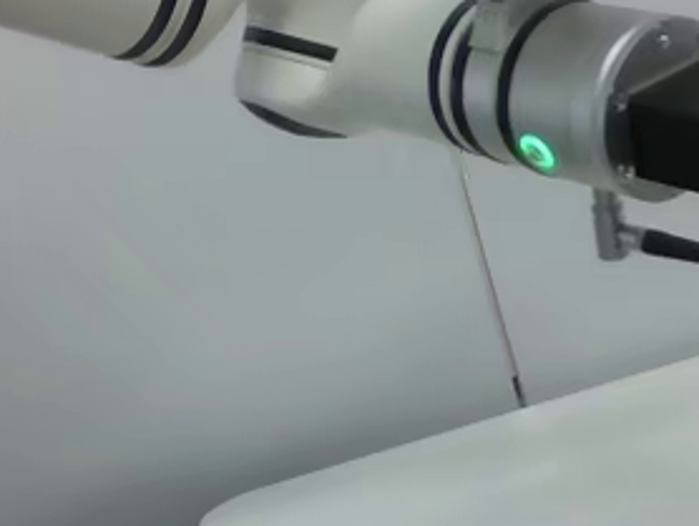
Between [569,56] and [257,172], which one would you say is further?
[257,172]

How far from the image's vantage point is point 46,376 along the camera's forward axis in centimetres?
88.2

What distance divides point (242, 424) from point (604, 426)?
0.697 feet

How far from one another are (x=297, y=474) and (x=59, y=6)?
16.04 inches

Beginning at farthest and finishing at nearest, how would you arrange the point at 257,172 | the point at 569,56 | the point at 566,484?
the point at 257,172 > the point at 566,484 > the point at 569,56

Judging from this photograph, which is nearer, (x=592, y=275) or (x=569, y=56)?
(x=569, y=56)

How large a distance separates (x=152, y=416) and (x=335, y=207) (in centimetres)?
16.2

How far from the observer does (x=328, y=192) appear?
87.2cm

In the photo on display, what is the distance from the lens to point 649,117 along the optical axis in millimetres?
475

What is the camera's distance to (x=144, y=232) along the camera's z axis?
0.872 m

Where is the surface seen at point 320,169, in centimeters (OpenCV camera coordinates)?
(-1.6, -5.3, 87.0)

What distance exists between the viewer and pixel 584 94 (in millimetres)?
488

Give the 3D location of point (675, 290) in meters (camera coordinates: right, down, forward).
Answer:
(0.192, 0.016, 0.893)

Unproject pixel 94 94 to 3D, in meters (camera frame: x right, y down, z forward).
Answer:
(-0.142, -0.094, 0.858)

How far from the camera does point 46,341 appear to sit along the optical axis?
0.879m

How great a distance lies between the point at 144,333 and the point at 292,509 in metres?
0.136

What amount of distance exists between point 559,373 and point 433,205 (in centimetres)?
12.6

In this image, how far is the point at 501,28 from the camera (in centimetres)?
51.6

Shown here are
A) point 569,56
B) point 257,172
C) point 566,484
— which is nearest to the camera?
point 569,56

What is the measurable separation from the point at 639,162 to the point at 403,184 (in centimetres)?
39.1

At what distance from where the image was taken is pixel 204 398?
0.888 meters

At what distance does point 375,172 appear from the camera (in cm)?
87.1
